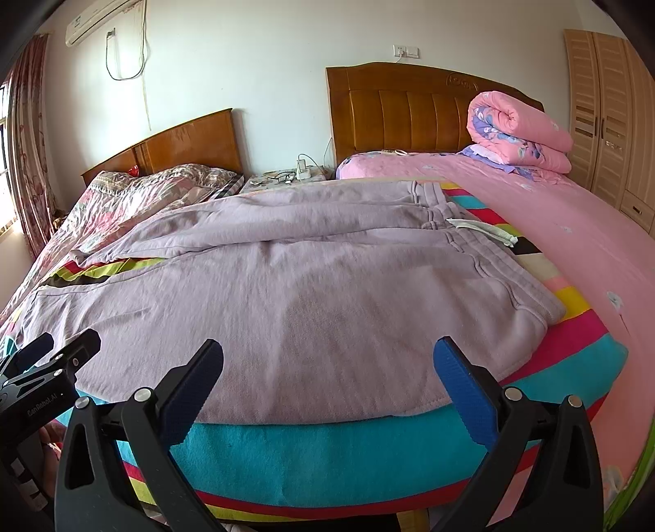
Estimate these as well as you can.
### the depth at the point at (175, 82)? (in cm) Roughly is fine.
108

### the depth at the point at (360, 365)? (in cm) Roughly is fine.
19

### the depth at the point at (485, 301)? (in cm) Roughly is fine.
22

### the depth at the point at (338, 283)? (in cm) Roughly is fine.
27

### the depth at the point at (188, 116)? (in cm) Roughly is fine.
126

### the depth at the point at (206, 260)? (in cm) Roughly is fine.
34

